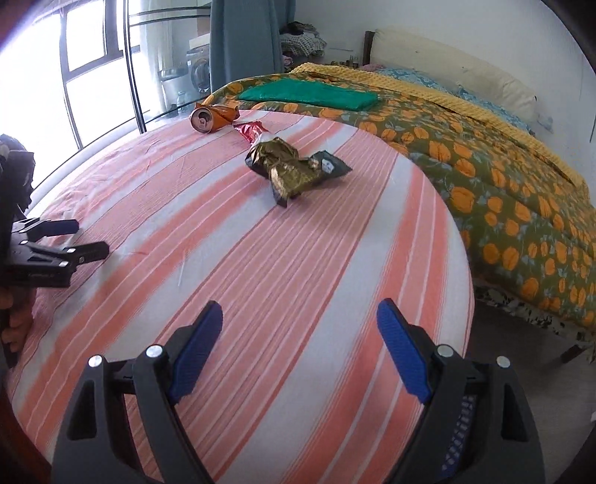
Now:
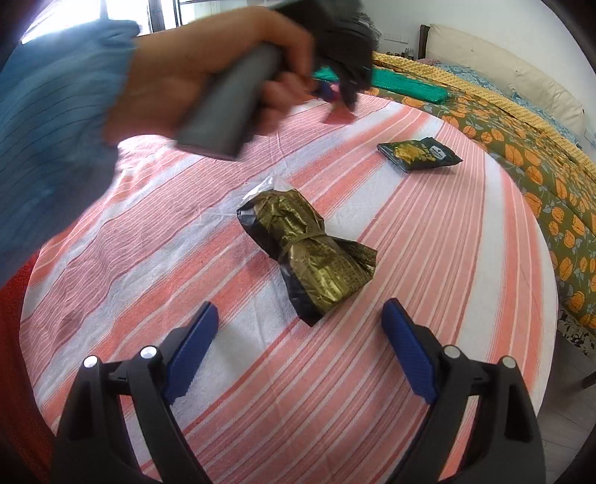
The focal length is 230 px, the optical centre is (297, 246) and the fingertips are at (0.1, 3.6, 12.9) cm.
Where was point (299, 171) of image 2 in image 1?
[184, 208]
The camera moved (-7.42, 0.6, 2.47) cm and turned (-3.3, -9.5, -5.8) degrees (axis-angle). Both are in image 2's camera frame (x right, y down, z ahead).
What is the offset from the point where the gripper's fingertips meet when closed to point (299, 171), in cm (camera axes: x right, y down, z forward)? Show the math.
Same point in image 1: (184, 208)
Lens distortion: too large to triangulate
Estimated depth ≈ 19.7 cm
Right of the camera ≈ 0.2 cm
Down from the camera ≈ -6.7 cm
From the fingertips = (right, down, depth) - fingertips = (0.2, -6.7, 19.7) - (0.1, 3.6, 12.9) = (0.1, -10.3, 6.8) cm
Between the fingers? no
